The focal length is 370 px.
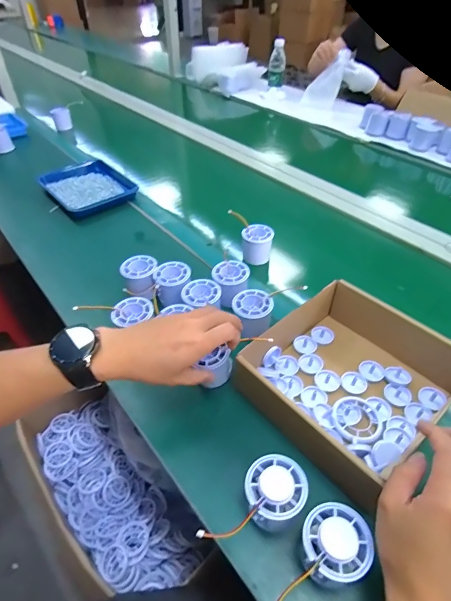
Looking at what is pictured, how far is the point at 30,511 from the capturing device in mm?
992

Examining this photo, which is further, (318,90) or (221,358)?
(318,90)

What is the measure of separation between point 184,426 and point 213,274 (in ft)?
0.724

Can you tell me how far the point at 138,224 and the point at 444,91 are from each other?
1.200 m

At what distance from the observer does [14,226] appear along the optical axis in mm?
788

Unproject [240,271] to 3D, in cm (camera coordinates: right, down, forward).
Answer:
(2.3, -4.3, 55.2)

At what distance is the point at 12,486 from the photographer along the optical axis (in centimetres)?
102.0

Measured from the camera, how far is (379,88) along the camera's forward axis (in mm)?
1294

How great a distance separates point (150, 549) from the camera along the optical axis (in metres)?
0.668

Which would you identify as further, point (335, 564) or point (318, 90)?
point (318, 90)

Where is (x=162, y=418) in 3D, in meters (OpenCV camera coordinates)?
(-0.080, 0.149, 0.463)

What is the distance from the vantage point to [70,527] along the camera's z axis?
0.698 metres

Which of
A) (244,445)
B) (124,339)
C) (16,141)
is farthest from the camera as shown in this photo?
(16,141)

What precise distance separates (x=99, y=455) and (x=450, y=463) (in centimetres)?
71.3

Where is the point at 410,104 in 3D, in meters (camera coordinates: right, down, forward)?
(0.626, -0.662, 1.238)

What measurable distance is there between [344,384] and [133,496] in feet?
1.735

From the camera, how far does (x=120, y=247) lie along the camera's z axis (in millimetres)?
705

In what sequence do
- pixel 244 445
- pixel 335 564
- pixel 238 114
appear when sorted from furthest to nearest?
pixel 238 114, pixel 244 445, pixel 335 564

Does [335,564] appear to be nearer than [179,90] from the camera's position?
Yes

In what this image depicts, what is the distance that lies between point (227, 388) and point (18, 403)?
23.6 centimetres

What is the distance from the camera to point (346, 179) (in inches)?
64.38

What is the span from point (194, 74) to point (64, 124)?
62.1 cm

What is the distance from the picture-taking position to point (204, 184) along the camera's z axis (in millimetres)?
2021
